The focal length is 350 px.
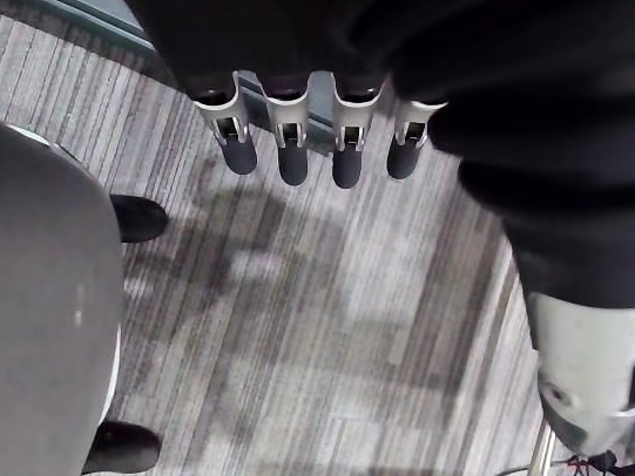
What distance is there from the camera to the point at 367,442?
0.660m

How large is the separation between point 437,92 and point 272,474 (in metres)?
0.706

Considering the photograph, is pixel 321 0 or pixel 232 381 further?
pixel 232 381

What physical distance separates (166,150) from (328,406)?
0.504 m

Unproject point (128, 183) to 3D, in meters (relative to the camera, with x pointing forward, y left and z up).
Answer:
(0.529, 0.266, 0.076)

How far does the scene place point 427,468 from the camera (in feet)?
2.292

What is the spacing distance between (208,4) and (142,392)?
611mm

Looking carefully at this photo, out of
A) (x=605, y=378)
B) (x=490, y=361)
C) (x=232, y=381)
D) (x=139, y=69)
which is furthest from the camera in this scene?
(x=490, y=361)

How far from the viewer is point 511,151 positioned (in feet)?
0.215

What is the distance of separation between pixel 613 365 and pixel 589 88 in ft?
0.253

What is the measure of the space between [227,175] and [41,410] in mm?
433

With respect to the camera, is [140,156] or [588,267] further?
[140,156]

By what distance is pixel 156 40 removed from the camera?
0.082 m

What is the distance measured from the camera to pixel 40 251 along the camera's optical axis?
0.177 metres

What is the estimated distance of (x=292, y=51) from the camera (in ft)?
0.261

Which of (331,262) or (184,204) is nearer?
(184,204)

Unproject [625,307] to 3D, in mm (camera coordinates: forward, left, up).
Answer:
(75, -68, -15)

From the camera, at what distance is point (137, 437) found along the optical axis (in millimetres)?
534

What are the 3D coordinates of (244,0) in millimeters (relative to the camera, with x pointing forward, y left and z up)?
(67, 13, 42)

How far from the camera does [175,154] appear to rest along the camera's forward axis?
543 mm

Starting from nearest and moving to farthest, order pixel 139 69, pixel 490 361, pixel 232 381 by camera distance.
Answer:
pixel 139 69 < pixel 232 381 < pixel 490 361

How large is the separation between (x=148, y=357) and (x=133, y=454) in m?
0.140

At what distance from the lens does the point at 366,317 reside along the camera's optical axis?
652mm
